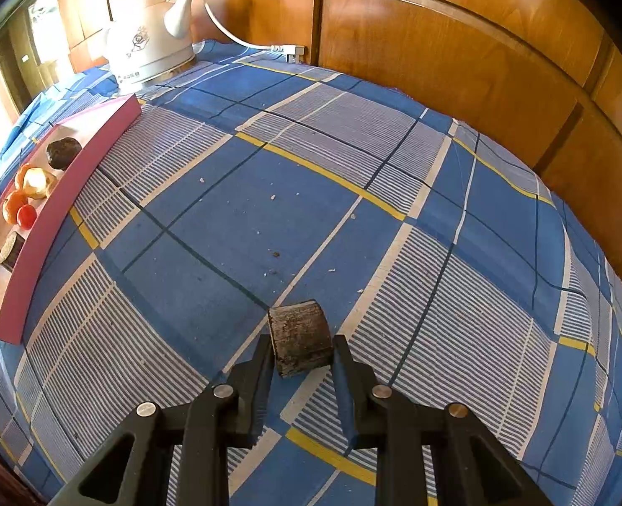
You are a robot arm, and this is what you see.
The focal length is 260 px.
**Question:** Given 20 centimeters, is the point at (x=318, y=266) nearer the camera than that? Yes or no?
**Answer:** yes

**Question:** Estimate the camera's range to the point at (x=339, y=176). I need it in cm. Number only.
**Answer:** 19.4

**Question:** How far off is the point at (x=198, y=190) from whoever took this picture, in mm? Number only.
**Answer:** 178

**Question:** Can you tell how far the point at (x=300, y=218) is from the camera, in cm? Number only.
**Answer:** 17.1

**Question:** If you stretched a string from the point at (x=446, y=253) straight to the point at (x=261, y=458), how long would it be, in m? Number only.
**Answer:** 0.173

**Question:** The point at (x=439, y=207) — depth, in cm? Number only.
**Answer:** 18.7

